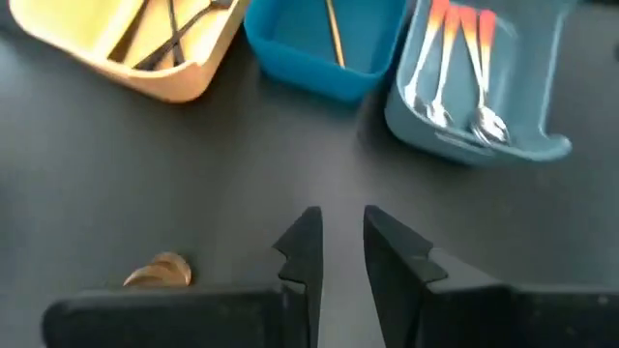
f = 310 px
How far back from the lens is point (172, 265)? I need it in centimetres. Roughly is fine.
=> About 26 cm
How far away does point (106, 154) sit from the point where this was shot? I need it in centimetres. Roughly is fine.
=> About 29 cm
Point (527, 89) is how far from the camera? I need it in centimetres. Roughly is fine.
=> About 31 cm
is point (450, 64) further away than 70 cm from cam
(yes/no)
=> No
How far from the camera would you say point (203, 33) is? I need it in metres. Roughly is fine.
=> About 0.32 m
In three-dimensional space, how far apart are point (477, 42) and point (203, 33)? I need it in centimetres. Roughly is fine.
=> About 29 cm
